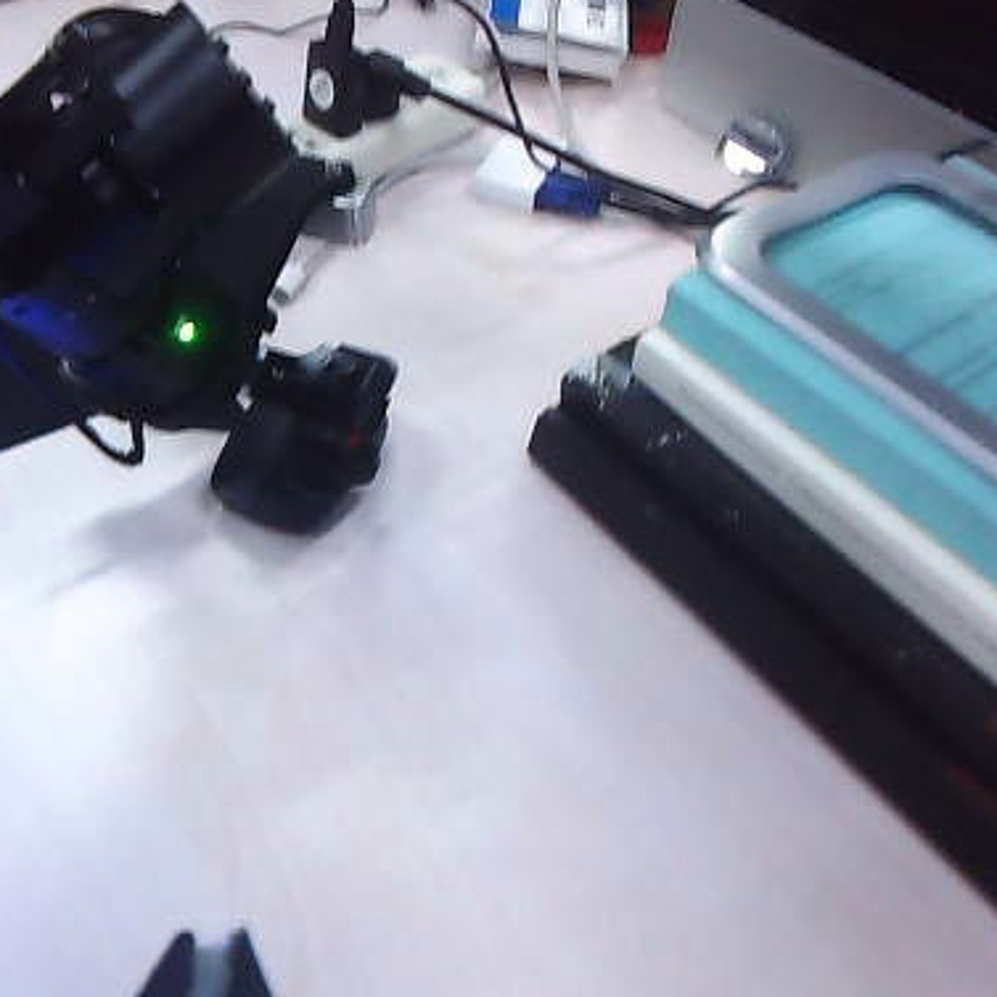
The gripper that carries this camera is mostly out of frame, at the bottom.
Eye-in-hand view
How far in front of the tool tip does the mouse sit along the gripper's pointing direction, ignoring sideways offset?
A) 36.8 centimetres B) 10.3 centimetres C) 5.4 centimetres D) 19.5 centimetres
-> A
